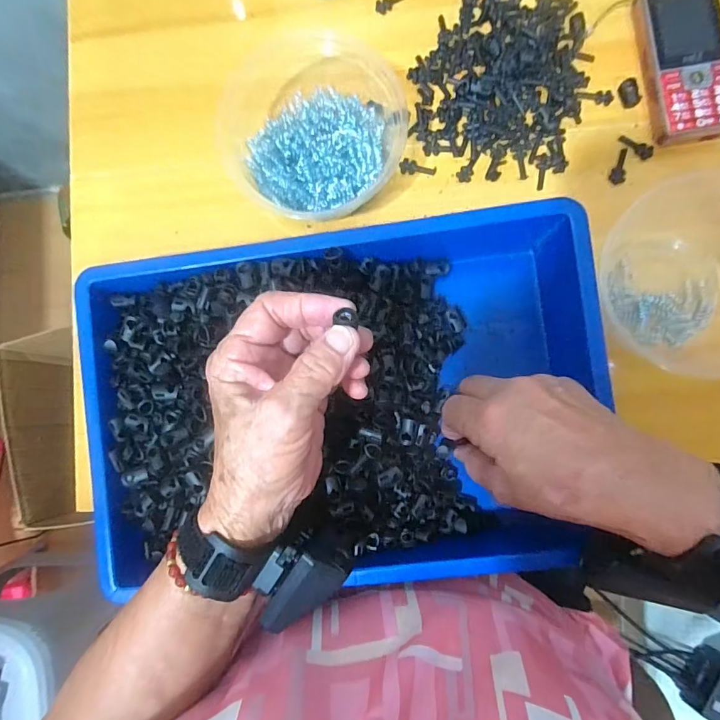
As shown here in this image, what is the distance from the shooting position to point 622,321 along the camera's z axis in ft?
1.170

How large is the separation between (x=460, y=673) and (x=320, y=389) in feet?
0.605

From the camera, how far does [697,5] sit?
380mm

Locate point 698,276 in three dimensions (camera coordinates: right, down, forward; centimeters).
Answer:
(26.5, -6.3, 36.2)

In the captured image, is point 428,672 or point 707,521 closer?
point 707,521

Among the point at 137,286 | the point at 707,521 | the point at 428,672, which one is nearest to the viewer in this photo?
the point at 707,521

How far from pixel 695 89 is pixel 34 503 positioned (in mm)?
902

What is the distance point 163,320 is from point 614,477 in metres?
0.308

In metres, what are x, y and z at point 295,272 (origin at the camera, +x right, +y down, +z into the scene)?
(-0.047, -0.060, 0.314)

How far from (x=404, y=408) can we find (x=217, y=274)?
0.556 feet

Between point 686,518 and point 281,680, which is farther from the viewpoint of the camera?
point 281,680

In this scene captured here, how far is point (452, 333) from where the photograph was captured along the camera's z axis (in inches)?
13.97

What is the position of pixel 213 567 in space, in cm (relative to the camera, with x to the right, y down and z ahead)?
(-8.0, 11.3, 22.2)

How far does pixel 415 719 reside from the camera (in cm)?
21.2

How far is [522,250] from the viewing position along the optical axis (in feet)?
1.208

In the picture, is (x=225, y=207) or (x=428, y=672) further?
(x=225, y=207)

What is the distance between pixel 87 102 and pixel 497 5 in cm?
36.6

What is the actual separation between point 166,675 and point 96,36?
0.520 m

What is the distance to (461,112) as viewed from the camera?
0.387 meters

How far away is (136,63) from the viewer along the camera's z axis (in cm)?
41.4

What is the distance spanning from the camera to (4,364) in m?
0.650

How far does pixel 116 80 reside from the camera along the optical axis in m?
0.410

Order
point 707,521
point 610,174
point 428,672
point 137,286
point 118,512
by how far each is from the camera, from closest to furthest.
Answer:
1. point 707,521
2. point 428,672
3. point 118,512
4. point 137,286
5. point 610,174
